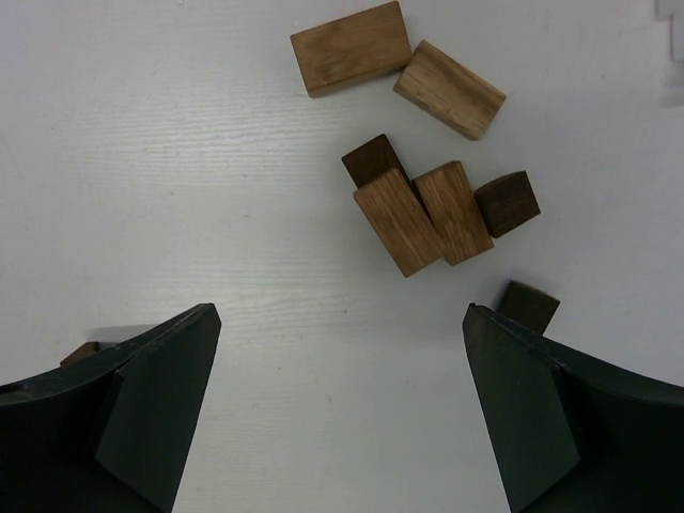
Q: Suppose a fan blew on the dark block at [507, 202] from the side that faces away from the centre of the picture. Which way would it get pushed, right or left?
A: Left
Q: To reach the brown wooden block at [445, 191] from the image centre, should the gripper move towards or away from the image's left edge?
A: Away from
